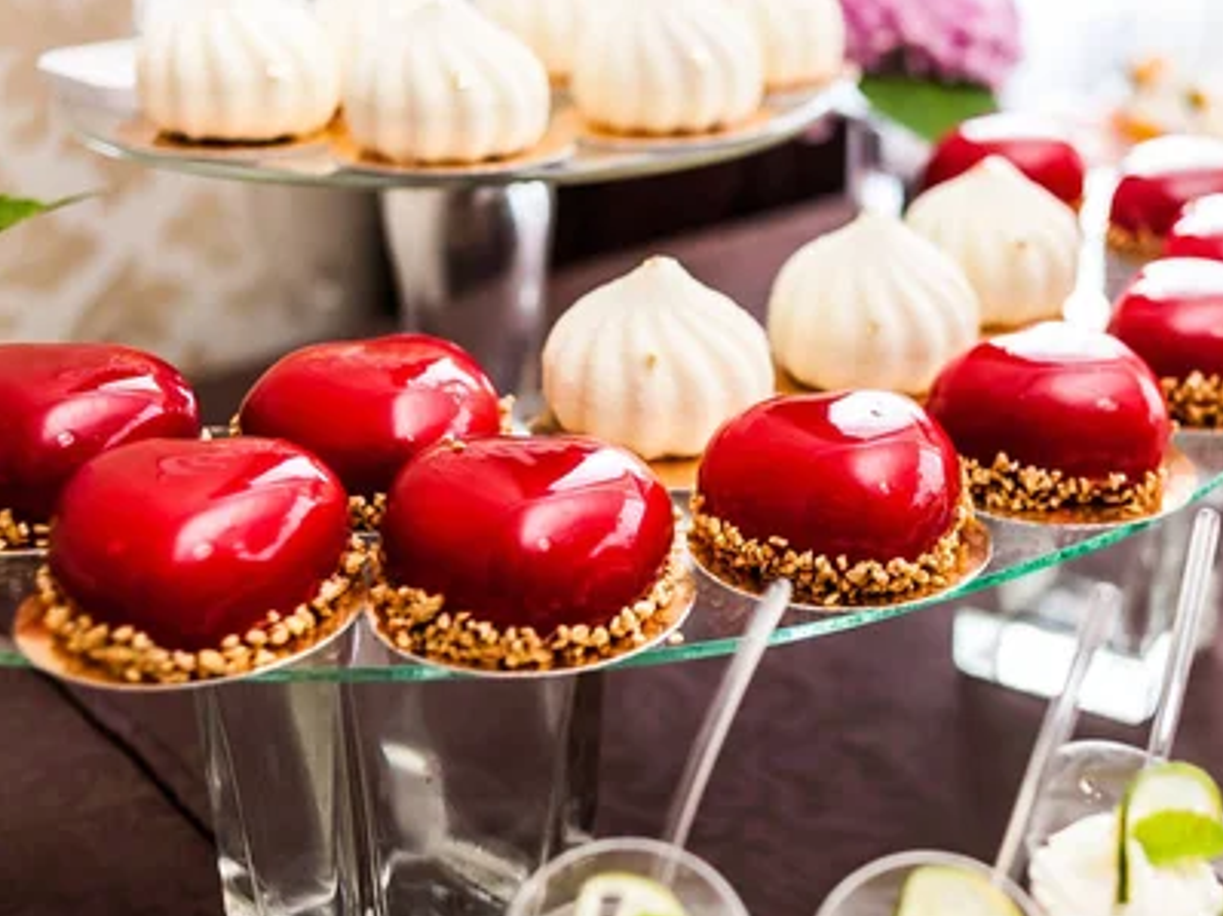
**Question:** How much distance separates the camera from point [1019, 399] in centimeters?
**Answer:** around 73.4 cm

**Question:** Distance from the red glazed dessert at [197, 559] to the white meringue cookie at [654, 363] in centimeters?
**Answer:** around 15.0 cm

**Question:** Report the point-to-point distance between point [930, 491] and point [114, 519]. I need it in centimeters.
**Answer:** around 18.8 cm

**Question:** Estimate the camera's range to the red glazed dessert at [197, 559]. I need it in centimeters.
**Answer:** around 62.6 cm

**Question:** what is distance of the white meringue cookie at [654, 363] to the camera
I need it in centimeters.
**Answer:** around 73.7 cm

